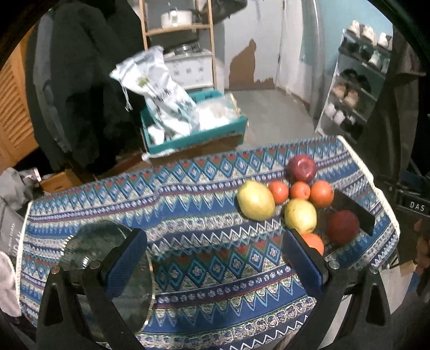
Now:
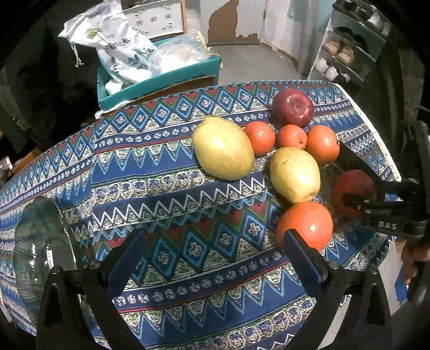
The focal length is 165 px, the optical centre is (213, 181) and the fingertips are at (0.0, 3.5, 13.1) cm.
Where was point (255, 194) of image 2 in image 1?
[274, 230]
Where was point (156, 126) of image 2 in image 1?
[206, 180]
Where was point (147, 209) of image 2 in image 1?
[205, 238]
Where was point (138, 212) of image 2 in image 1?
[199, 239]
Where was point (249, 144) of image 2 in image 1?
[272, 197]
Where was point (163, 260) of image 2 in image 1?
[217, 270]
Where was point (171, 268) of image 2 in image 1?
[221, 275]
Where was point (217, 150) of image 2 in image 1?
[253, 203]
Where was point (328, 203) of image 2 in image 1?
[324, 234]
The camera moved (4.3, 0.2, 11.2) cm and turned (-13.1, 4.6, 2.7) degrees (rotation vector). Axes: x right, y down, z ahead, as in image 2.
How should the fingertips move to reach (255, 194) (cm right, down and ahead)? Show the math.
Same point in image 1: (274, 230)
Lens distortion: small
With the camera's turn undone = (274, 230) rotated by (13.1, -4.6, -2.7) degrees = (259, 188)
Shift in y = 188 - 194 = -6 px, too small to triangulate
Depth ≈ 20.9 cm
Right of the camera = (x - centre x) × depth / focal length = (255 - 213) × 20.9 / 165 = 5.3 cm
Down from the camera = (y - centre y) × depth / focal length = (194 - 181) × 20.9 / 165 = 1.6 cm
Offset = (right, down, depth) - fingertips = (5.3, 1.6, 20.9) - (0.0, 3.5, 13.1) = (5.3, -1.9, 7.8) cm
Would the fingertips close on that exact spot? no
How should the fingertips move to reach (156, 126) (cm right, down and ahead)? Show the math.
Same point in image 1: (206, 180)
Lens distortion: too large to triangulate
Depth ≈ 23.2 cm
Right of the camera ≈ -8.8 cm
Down from the camera ≈ -8.4 cm
Offset = (right, down, depth) - fingertips = (-8.8, -8.4, 23.2) - (0.0, 3.5, 13.1) = (-8.8, -11.9, 10.1) cm
Would the fingertips close on that exact spot? no
